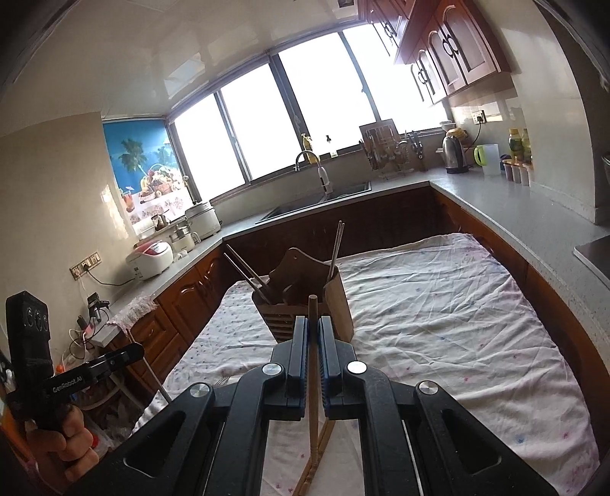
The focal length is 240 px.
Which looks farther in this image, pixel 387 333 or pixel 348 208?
pixel 348 208

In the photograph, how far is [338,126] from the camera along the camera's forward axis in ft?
5.737

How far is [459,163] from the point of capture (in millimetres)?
1059

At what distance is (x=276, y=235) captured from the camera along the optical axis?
1508 millimetres

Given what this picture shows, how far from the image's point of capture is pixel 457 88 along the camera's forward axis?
29.42 inches

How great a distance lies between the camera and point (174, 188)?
6.705 feet

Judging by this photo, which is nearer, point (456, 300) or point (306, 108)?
point (456, 300)

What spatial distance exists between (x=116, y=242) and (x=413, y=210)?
1.987 m

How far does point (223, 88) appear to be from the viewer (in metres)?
1.762

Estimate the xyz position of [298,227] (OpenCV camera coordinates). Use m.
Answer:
(-0.070, -0.210, 1.451)

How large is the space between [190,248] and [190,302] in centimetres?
53.3

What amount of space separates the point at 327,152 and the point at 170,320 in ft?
5.465

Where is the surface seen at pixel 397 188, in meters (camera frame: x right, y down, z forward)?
(0.487, -0.407, 1.203)

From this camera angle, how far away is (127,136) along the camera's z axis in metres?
1.437

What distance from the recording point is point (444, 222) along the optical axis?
1053 millimetres

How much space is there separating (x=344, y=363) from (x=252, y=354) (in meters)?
0.434

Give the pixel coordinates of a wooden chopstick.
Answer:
(313, 382)
